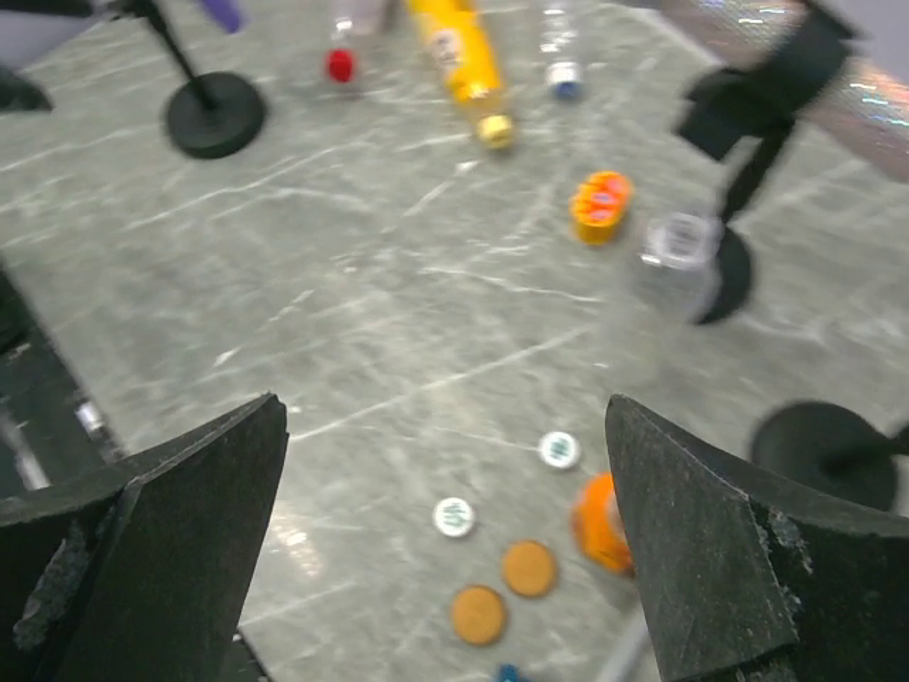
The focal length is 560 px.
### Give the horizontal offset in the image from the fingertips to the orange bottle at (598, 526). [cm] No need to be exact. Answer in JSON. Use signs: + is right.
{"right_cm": 9}

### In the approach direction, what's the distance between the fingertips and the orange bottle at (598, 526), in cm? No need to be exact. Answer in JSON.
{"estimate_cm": 6}

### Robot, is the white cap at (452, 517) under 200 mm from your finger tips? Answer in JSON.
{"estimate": false}

